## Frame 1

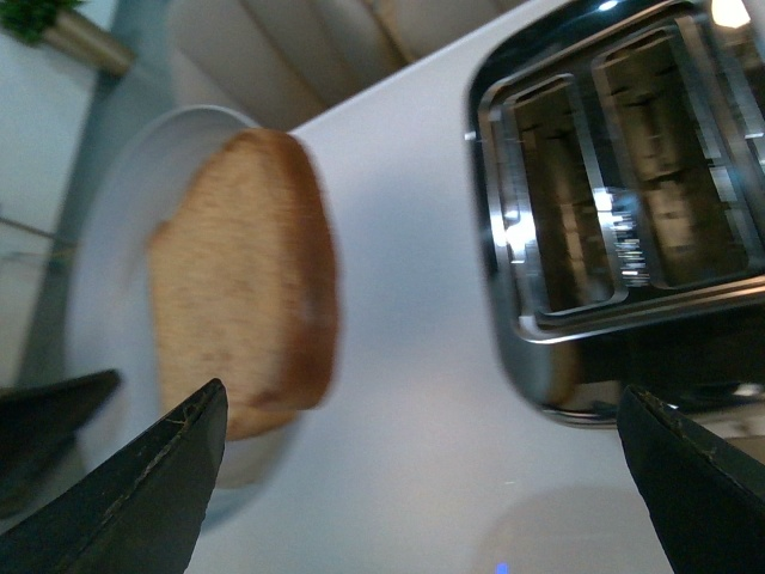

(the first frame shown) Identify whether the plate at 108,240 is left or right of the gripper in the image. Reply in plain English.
Going by the photo, left.
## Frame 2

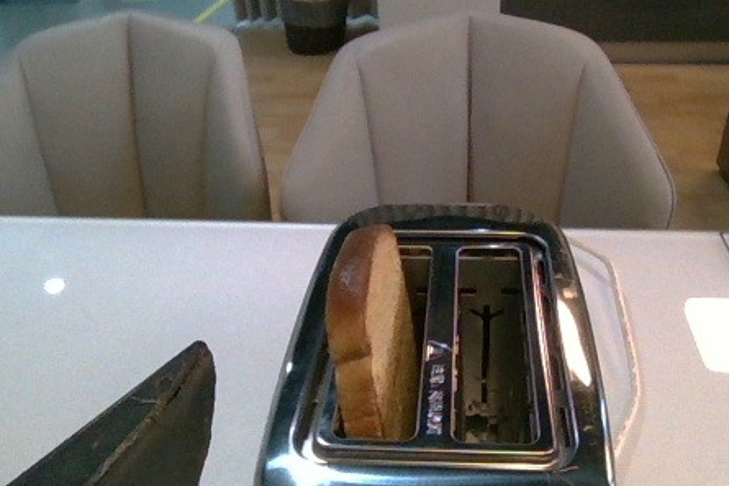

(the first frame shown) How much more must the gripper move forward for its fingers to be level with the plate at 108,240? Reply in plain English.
The plate at 108,240: 186 millimeters.
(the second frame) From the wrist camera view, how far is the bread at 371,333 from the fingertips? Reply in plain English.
That's about 201 millimeters.
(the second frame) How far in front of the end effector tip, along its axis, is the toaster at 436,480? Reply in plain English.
It's 101 millimeters.
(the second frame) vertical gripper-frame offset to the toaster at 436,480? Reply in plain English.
154 millimeters down in the tool frame.
